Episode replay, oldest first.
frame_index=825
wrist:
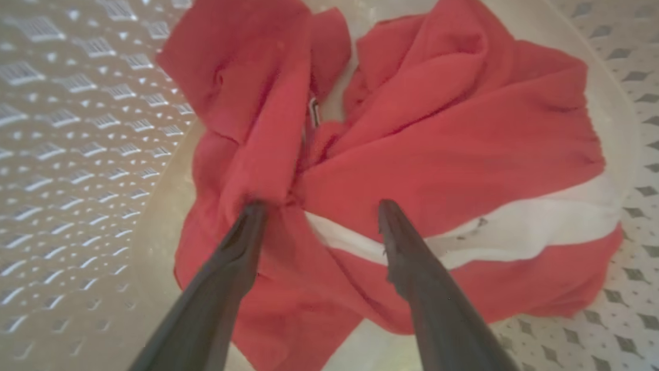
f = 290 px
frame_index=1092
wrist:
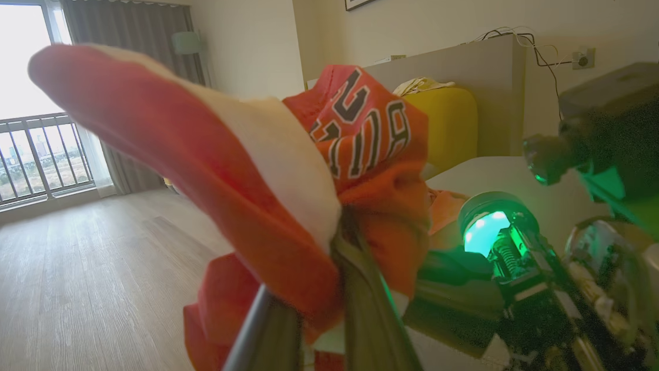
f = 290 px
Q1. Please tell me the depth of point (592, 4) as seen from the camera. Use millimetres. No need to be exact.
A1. Depth: 1135 mm.

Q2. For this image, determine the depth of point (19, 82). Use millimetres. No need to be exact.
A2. 2250 mm or so.

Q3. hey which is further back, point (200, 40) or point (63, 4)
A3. Point (200, 40) is further away.

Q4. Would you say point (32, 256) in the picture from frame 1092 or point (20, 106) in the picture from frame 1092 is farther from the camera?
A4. That would be point (20, 106) in the picture from frame 1092.

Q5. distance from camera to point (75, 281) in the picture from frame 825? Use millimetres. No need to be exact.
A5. Estimated at 126 mm.

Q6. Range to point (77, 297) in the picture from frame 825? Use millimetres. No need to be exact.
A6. I'd say 130 mm.

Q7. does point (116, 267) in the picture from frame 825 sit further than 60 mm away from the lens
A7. Yes.

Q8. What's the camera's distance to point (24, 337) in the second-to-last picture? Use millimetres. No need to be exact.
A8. Depth: 110 mm.

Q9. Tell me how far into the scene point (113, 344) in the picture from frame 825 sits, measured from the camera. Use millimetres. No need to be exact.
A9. Around 148 mm.

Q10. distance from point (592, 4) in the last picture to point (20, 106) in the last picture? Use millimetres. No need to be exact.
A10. Somewhere around 3886 mm.

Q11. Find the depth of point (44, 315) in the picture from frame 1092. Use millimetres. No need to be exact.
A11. Estimated at 1080 mm.

